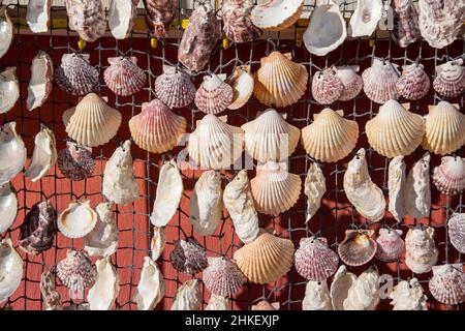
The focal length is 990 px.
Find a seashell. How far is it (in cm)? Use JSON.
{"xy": [363, 189], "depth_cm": 143.4}
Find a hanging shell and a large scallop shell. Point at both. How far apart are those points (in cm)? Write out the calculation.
Hanging shell: at (242, 207), depth: about 142.2 cm
Large scallop shell: at (395, 130), depth: about 140.7 cm
Gap across the image: about 24.4 cm
Depth gap = 142.2 - 140.7 = 1.5 cm
Straight-line distance = sqrt(gap across the image^2 + depth gap^2) = sqrt(24.4^2 + 1.5^2) = 24.4 cm
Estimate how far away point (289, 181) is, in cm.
144.0
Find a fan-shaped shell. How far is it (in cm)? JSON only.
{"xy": [280, 81], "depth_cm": 140.7}
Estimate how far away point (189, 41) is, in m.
1.39
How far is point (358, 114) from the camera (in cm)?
152.1
